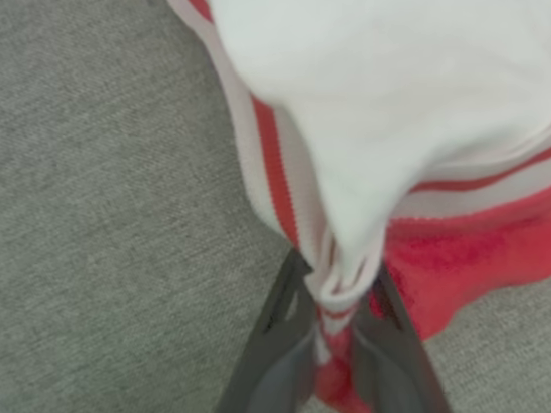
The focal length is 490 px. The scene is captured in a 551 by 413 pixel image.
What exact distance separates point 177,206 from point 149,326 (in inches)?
1.25

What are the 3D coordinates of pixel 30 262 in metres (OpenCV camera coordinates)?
(-0.062, 0.014, 0.127)

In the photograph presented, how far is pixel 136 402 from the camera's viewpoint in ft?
0.416

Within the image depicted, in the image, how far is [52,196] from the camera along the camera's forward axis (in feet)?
0.420

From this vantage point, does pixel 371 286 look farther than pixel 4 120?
No

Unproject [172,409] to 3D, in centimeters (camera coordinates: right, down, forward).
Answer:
(-2.7, 5.3, 12.7)

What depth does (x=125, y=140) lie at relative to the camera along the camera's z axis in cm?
12.9

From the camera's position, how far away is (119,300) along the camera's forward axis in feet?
0.418

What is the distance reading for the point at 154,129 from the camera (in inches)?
5.08

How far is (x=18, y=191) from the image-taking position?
128 millimetres

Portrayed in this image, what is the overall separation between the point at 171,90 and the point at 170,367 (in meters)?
0.072

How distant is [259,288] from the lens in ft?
0.421

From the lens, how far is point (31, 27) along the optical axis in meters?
0.130

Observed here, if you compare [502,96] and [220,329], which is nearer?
[502,96]

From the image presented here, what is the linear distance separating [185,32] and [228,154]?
0.110 feet

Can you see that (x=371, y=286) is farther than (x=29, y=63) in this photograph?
No

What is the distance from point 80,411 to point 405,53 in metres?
0.118

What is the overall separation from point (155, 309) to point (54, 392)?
0.033 metres

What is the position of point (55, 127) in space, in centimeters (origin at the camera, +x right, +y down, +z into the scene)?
(-5.6, -2.0, 12.9)

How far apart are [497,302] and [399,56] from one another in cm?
7.4

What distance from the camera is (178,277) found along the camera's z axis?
0.128 metres
